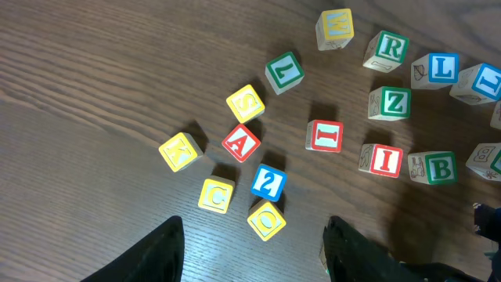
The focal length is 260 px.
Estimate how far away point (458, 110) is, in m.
0.283
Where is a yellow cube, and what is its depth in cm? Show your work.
Location: (244, 102)
Endpoints: (237, 91), (254, 117)
Span in the image = sqrt((254 - 237)^2 + (117 - 91)^2) = 31 px
Physical span ≈ 3.1 cm
Depth = focal length * physical span / span in the image = 260 * 3.1 / 31 = 26.0 cm
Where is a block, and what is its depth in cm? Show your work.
Location: (284, 73)
Endpoints: (269, 81), (298, 65)
Span in the image = sqrt((298 - 269)^2 + (81 - 65)^2) = 33 px
Physical span ≈ 3.3 cm
Depth = focal length * physical span / span in the image = 260 * 3.3 / 33 = 26.0 cm
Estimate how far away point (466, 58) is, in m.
0.285
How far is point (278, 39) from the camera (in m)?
0.288
